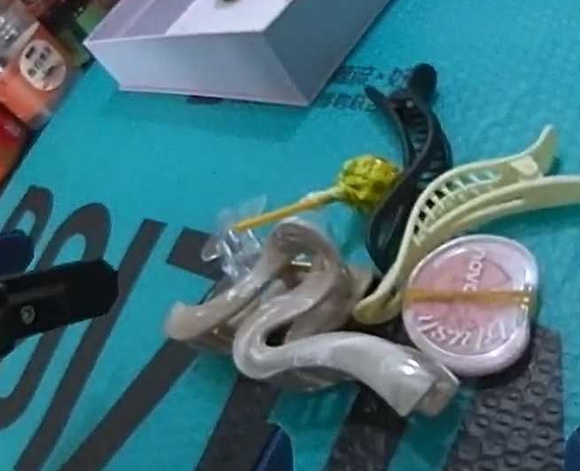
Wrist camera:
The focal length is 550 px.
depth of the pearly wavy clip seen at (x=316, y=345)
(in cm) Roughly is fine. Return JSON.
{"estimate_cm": 18}
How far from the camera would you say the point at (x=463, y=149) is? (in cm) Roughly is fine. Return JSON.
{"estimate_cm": 24}
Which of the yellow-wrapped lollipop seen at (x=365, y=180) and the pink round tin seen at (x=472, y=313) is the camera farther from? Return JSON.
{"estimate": "yellow-wrapped lollipop"}
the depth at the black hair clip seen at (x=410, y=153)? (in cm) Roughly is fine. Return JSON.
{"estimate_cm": 23}
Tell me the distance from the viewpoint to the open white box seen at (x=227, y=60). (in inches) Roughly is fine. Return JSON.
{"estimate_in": 12}
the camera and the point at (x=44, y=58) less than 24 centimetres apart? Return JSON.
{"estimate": false}
